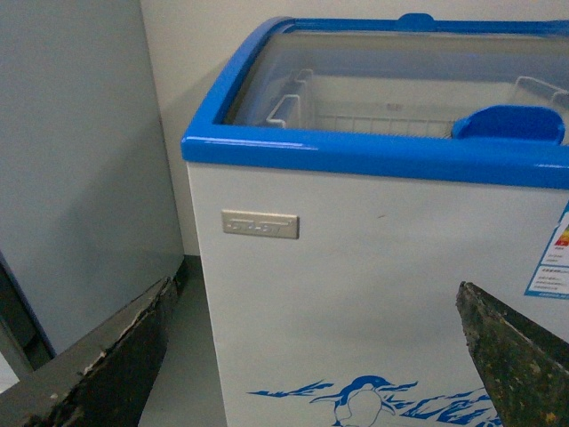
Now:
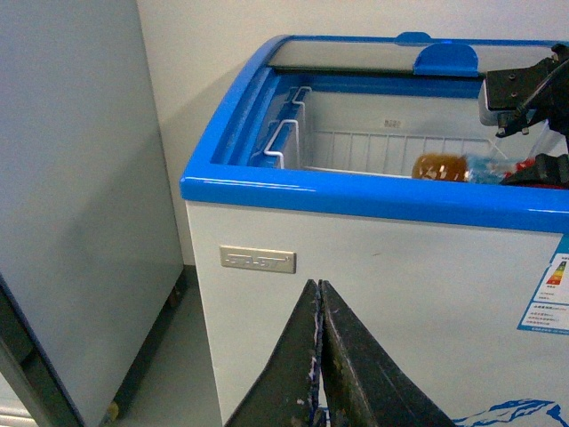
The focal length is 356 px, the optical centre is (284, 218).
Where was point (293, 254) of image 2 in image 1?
[297, 218]
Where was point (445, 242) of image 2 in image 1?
[452, 202]
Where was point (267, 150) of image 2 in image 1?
[269, 118]
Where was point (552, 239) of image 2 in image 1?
[560, 197]
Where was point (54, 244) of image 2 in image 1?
[54, 224]
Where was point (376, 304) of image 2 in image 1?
[380, 270]
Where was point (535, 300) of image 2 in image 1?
[543, 263]
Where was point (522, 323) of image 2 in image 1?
[529, 288]
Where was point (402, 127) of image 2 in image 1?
[405, 111]
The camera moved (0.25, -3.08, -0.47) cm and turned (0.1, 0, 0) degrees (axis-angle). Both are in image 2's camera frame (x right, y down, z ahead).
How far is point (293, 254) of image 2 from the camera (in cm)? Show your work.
Match in image 1: (297, 218)
Lens distortion: small
With the camera's turn undone = (297, 218) rotated by (-0.1, 0, 0) degrees = (297, 219)
Shift in y = 219 - 254 = -35 px
Pixels from centre = 219 - 218 = 1 px
Depth = (focal length * move down - pixels from centre * move ahead) / shift = (356 * (-3.08) - 1 * (-0.47)) / (-35) = (-1096.48 - (-0.47)) / (-35) = -1096.01 / (-35) = 31.3 cm
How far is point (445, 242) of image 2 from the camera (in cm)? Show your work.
Match in image 1: (452, 202)
Lens distortion: small
With the camera's turn undone = (452, 202) rotated by (-0.1, 0, 0) degrees = (452, 203)
Shift in y = 203 - 242 = -39 px
Pixels from centre = 203 - 218 = -15 px
Depth = (focal length * move down - pixels from centre * move ahead) / shift = (356 * (-3.08) - (-15) * (-0.47)) / (-39) = (-1096.48 - 7.05) / (-39) = -1103.53 / (-39) = 28.3 cm
